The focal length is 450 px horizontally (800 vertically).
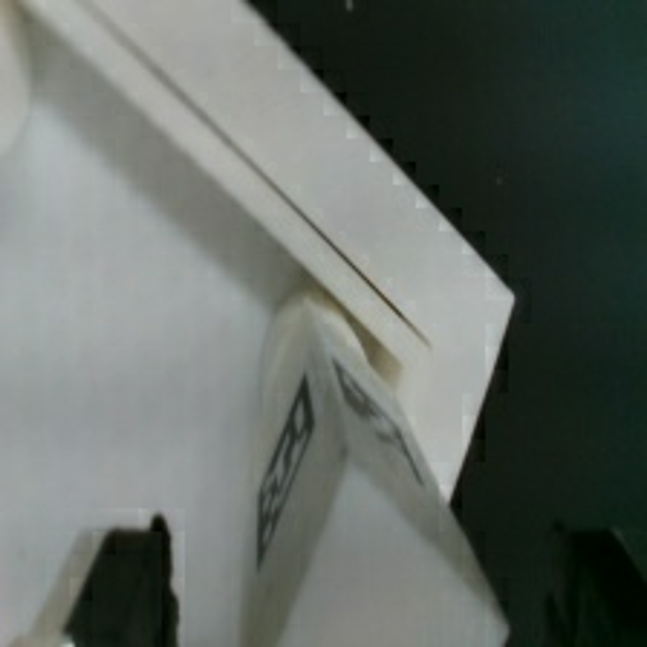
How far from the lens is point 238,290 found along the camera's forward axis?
0.498 feet

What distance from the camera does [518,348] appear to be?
0.174 meters

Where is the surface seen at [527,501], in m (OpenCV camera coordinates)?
(0.079, 0.041, 0.181)

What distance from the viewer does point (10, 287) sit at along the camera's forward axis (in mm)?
140

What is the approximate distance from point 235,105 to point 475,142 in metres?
0.088

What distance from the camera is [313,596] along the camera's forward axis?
65 millimetres

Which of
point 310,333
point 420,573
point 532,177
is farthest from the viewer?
point 532,177

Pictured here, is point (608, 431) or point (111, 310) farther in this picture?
point (608, 431)

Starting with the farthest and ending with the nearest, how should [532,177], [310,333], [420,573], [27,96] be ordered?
[532,177]
[27,96]
[310,333]
[420,573]

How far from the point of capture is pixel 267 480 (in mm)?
101

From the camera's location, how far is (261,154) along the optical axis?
0.405ft

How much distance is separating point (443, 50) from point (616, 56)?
2.69 inches

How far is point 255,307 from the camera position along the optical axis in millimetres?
153

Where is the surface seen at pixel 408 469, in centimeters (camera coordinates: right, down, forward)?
(1.5, 1.6, 8.7)

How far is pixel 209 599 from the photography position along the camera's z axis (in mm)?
161

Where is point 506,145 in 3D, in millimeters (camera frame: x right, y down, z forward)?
(65, -35, 165)

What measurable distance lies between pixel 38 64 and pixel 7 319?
45 mm

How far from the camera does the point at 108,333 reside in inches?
5.76

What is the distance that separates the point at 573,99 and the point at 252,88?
12.0 cm

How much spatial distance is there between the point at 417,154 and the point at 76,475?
129mm

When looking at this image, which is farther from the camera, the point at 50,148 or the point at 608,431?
the point at 608,431

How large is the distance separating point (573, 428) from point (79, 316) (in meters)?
0.181

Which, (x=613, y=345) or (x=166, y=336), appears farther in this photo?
(x=613, y=345)
